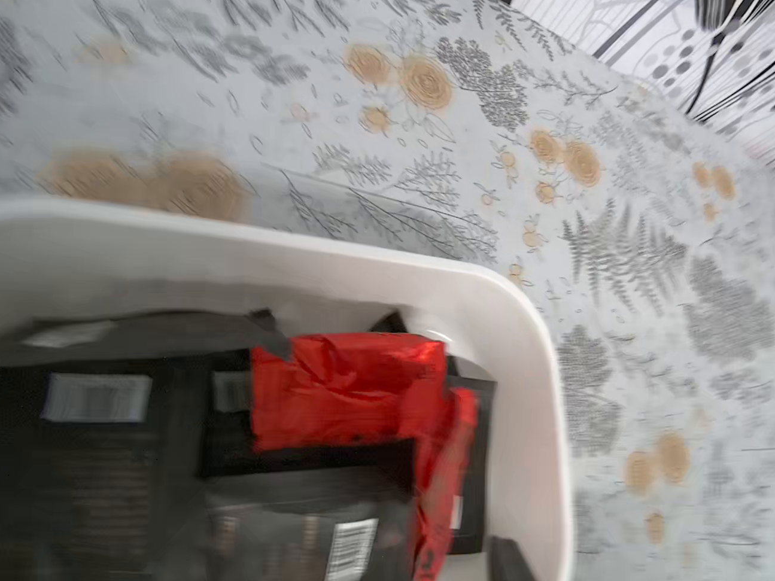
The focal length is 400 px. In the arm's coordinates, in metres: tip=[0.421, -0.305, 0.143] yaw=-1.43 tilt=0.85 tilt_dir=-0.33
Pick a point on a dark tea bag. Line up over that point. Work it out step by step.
Dark tea bag: pixel (90, 450)
Going straight down, the gripper lands at: (351, 513)
Gap right in the picture: about -0.092 m
Gap up in the picture: about 0.022 m
Picture right, in the arm's axes = (cos(yaw), sin(yaw)) = (cos(-1.43), sin(-1.43)) = (0.140, -0.990)
Picture up, in the arm's axes = (-sin(yaw), cos(yaw)) = (0.990, 0.140)
Move = gap right * picture right + gap up * picture up = -0.092 * (0.140, -0.990) + 0.022 * (0.990, 0.140) = (0.009, 0.094) m
New position = tip + move = (0.421, -0.305) + (0.009, 0.094) = (0.430, -0.211) m
Length of the move = sqrt(0.009^2 + 0.094^2) = 0.094 m
Lined up before the move (within 0.02 m)? 0.094 >= 0.02, so no
